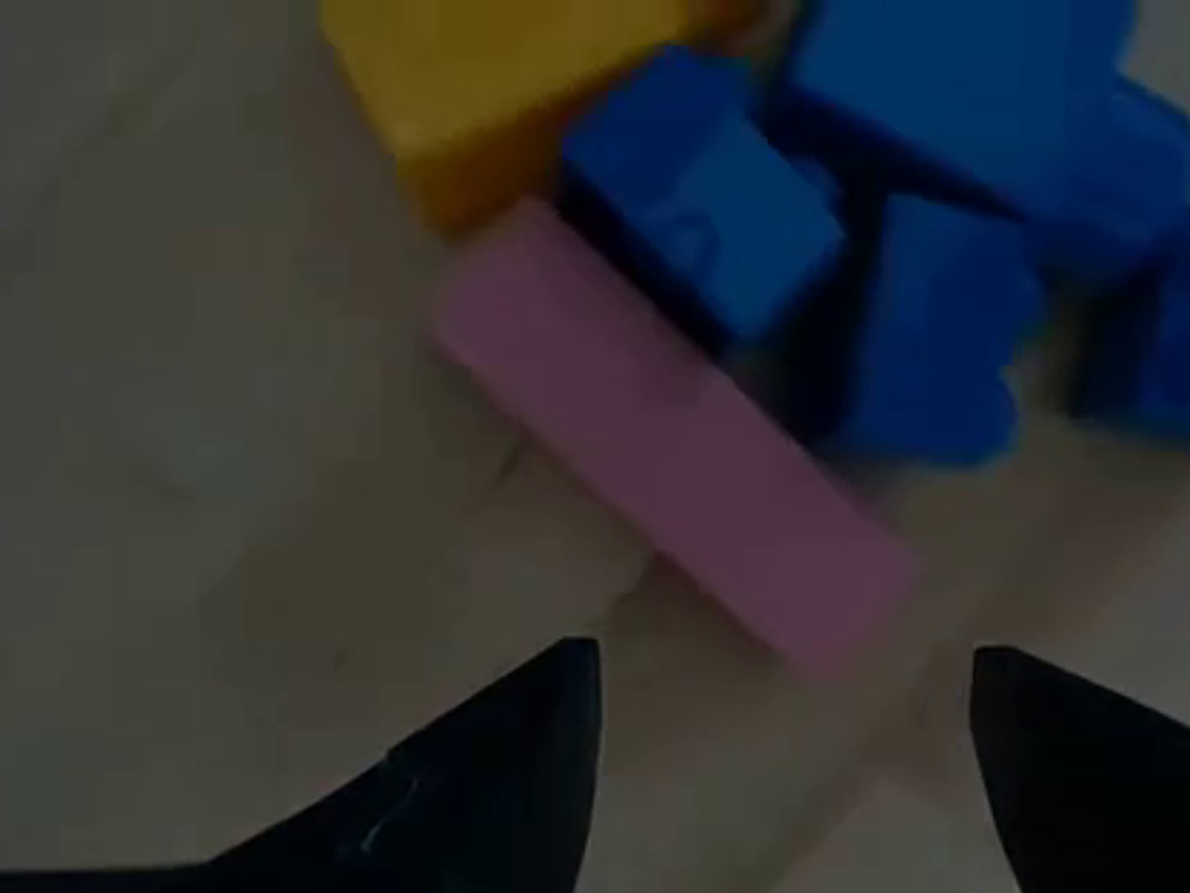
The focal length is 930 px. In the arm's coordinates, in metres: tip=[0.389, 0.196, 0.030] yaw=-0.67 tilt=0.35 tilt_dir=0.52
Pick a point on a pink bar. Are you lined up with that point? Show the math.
Pink bar: pixel (674, 472)
Going straight down, the gripper lands at: (762, 642)
Error right in the image: about -0.012 m
Error up in the image: about 0.025 m
Image right, in the arm's axes = (cos(yaw), sin(yaw)) = (cos(-0.67), sin(-0.67)) = (0.784, -0.621)
Image up, in the arm's axes = (-sin(yaw), cos(yaw)) = (0.621, 0.784)
Move = error right * image right + error up * image up = -0.012 * (0.784, -0.621) + 0.025 * (0.621, 0.784) = (0.006, 0.027) m
Target = tip + move = (0.389, 0.196) + (0.006, 0.027) = (0.395, 0.223) m
Distance to move = sqrt(0.006^2 + 0.027^2) = 0.028 m
Lined up (within 0.02 m)? 0.028 >= 0.02, so no
